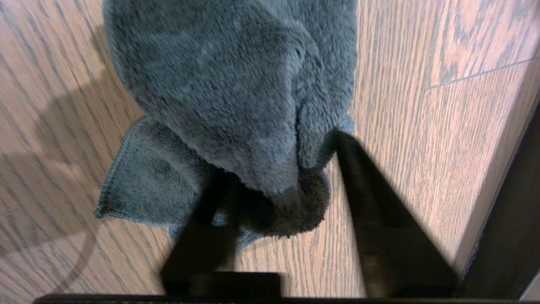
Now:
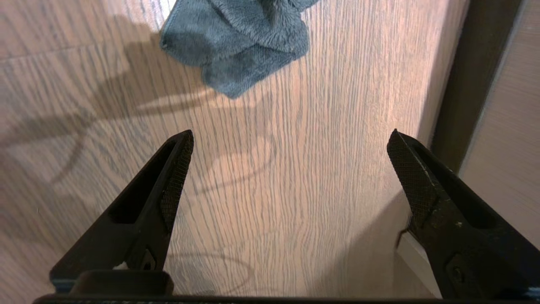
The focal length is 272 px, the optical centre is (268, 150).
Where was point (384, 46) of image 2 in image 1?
[431, 147]
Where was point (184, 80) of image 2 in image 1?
[147, 234]
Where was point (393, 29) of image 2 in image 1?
[444, 127]
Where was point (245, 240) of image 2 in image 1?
out of view
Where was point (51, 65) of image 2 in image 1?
out of view
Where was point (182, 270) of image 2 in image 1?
out of view
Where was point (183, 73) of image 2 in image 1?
[144, 228]
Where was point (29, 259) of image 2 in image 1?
out of view
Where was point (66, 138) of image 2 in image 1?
out of view
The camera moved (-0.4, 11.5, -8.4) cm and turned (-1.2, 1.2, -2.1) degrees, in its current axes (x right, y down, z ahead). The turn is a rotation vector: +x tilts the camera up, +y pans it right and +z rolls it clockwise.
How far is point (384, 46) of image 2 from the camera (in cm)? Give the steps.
Match in image 1: (431, 147)
Lens distortion: small
Corrected for the turn = (431, 147) rotated by (1.2, -1.2, 2.1) degrees = (423, 147)
Disparity in y = 147 - 46 = 101 px
Pixels from centre = 147 - 150 = -3 px
Depth = (focal length × move down - pixels from centre × move ahead) / disparity = (272 × 11.5 - (-3) × (-8.4)) / 101 = (3128 - 25.2) / 101 = 3102.8 / 101 = 30.7 cm
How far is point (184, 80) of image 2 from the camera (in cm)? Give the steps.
Match in image 1: (147, 234)
Lens distortion: small
Corrected for the turn = (147, 234) rotated by (1.2, -1.2, 2.1) degrees = (138, 224)
Disparity in y = 224 - 80 = 144 px
Pixels from centre = 224 - 150 = 74 px
Depth = (focal length × move down - pixels from centre × move ahead) / disparity = (272 × 11.5 - 74 × (-8.4)) / 144 = (3128 - (-621.6)) / 144 = 3749.6 / 144 = 26.0 cm
